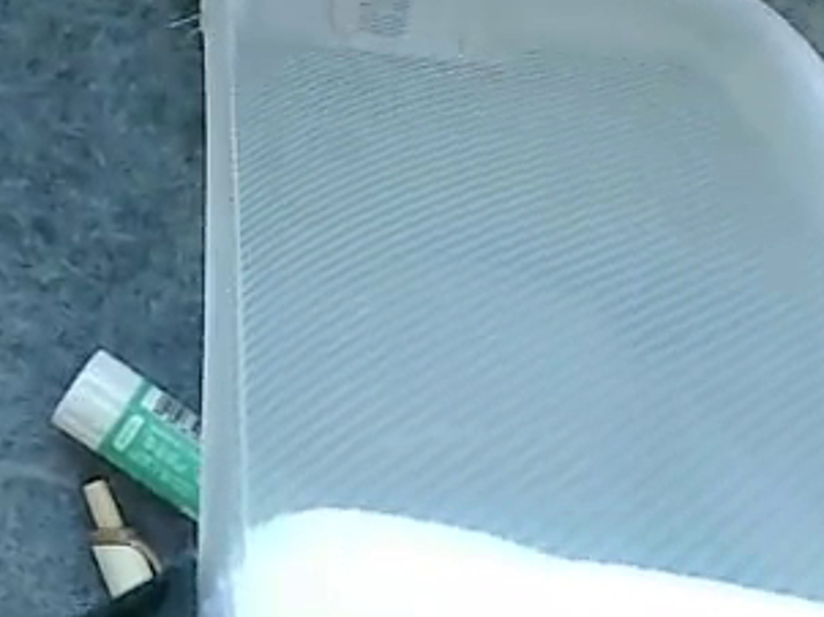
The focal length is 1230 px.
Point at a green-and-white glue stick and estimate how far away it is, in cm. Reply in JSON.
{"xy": [115, 410], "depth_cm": 26.7}
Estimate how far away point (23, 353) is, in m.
0.286
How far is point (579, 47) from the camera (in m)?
0.276
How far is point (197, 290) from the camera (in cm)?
28.5
